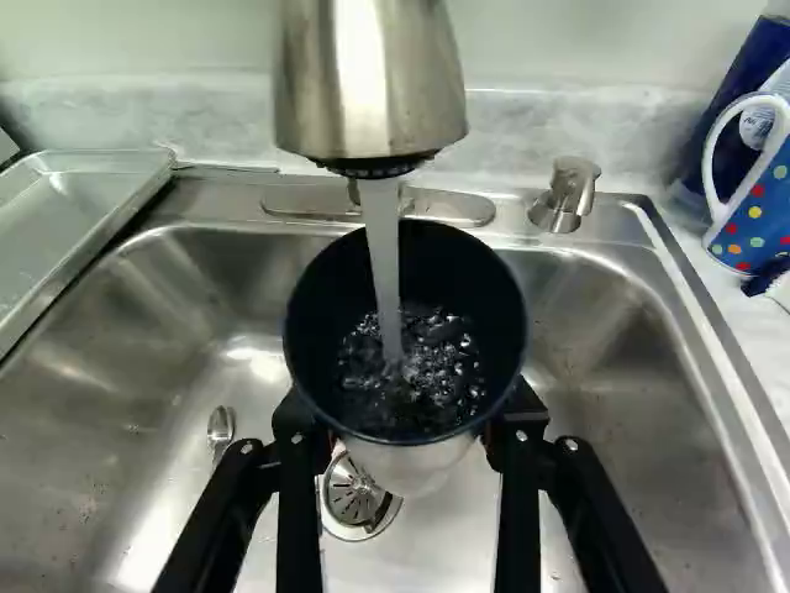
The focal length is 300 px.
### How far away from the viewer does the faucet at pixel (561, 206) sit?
0.294 m

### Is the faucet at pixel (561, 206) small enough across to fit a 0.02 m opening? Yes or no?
no

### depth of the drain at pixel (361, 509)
0.356 m

